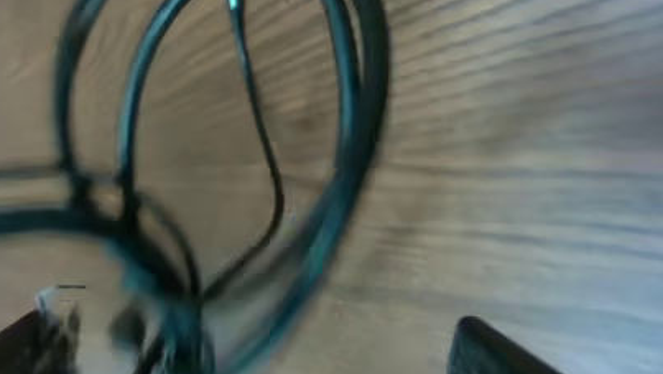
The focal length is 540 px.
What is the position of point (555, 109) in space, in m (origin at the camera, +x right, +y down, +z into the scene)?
(0.091, -0.032, 0.229)

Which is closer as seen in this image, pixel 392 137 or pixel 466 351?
pixel 466 351

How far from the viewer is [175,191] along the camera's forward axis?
393 mm

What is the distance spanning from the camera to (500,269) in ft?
0.87

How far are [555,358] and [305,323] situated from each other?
15.0 centimetres

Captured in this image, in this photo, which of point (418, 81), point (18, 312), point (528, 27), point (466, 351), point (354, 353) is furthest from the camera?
point (18, 312)

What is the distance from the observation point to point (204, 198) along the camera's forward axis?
37.5 cm

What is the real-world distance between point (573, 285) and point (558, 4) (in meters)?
0.12

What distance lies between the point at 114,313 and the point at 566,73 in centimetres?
44.9

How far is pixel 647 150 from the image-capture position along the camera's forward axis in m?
0.22

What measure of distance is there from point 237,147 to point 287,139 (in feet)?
0.14

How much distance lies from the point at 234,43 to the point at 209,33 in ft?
0.07

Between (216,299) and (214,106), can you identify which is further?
(216,299)

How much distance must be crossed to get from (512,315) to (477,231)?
42 millimetres

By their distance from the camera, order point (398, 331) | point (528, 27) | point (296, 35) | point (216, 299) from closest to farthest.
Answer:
point (528, 27), point (296, 35), point (398, 331), point (216, 299)

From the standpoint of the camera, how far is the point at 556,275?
0.25 m

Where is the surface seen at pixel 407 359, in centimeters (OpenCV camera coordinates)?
(4.1, 9.6, 31.3)

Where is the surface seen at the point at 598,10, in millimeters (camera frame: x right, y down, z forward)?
(100, -67, 210)

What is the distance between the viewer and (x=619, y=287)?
23.7 centimetres

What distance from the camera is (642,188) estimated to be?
0.22 metres

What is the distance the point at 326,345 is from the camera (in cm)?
34.6

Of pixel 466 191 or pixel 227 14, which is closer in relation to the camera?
pixel 466 191

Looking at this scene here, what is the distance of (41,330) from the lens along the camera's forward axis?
0.08m
